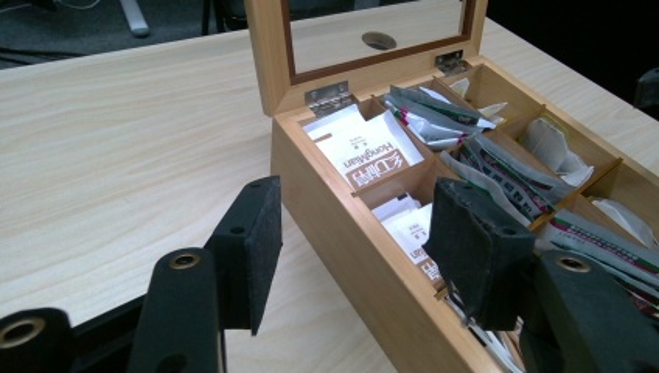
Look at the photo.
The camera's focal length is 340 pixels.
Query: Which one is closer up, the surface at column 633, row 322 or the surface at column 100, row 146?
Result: The surface at column 633, row 322.
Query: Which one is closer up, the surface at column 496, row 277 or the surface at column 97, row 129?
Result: The surface at column 496, row 277.
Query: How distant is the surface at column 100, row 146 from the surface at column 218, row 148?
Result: 9.5 centimetres.
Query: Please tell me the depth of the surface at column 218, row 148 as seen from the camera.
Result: 29.9 centimetres.
